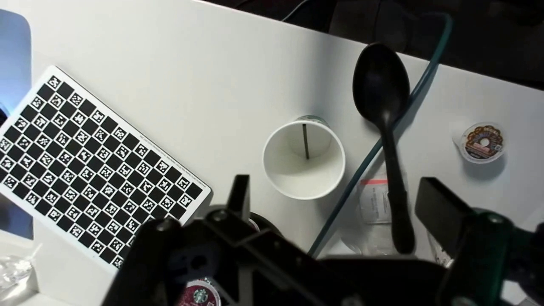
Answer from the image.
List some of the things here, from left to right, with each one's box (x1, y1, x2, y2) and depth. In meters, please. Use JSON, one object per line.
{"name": "black white calibration board", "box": [0, 66, 211, 272], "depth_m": 0.469}
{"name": "clear plastic object", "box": [0, 256, 33, 293], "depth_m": 0.596}
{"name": "white paper cup", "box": [263, 116, 346, 200], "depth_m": 0.434}
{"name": "black spoon", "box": [353, 43, 415, 254], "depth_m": 0.364}
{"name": "clear plastic bag", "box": [354, 164, 399, 256], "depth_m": 0.445}
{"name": "coffee pod", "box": [454, 122, 506, 164], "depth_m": 0.357}

